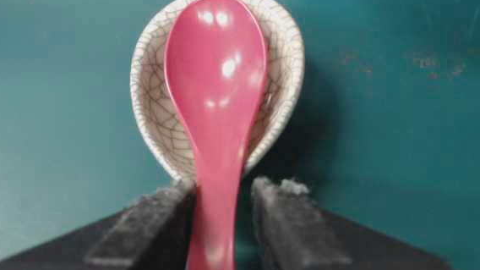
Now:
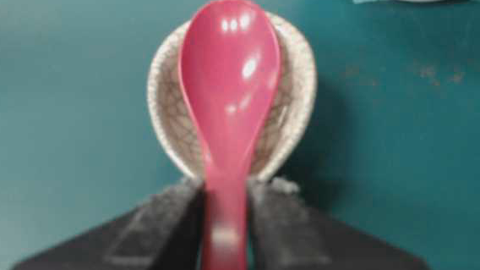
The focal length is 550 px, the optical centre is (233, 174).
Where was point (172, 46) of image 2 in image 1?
[159, 26]
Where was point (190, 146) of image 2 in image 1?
[172, 131]
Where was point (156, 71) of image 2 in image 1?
[140, 52]
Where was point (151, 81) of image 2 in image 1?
[135, 63]
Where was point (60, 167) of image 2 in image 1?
[44, 143]
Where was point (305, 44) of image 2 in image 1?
[296, 31]
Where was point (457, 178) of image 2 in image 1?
[444, 179]
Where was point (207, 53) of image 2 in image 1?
[194, 36]
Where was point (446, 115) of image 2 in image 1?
[441, 110]
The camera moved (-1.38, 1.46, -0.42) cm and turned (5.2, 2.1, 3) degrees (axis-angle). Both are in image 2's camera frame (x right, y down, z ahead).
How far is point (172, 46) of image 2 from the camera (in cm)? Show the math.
Match in image 1: (159, 26)
Lens distortion: small
With the camera's turn undone = (159, 26) rotated by (-5.2, -2.1, -3) degrees = (134, 82)
Disparity in x = 134 - 172 = -38 px
Pixels from centre = 134 - 233 = -99 px
Depth = (focal length * move right - pixels from centre * move ahead) / disparity = (550 * (-1.38) - (-99) * (-0.42)) / (-38) = (-759 - 41.58) / (-38) = -800.58 / (-38) = 21.1 cm
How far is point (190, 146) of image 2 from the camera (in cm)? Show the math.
Match in image 1: (172, 131)
Lens distortion: small
With the camera's turn undone = (172, 131) rotated by (-5.2, -2.1, -3) degrees = (151, 185)
Disparity in x = 151 - 190 = -39 px
Pixels from centre = 151 - 233 = -82 px
Depth = (focal length * move right - pixels from centre * move ahead) / disparity = (550 * (-1.38) - (-82) * (-0.42)) / (-39) = (-759 - 34.44) / (-39) = -793.44 / (-39) = 20.3 cm
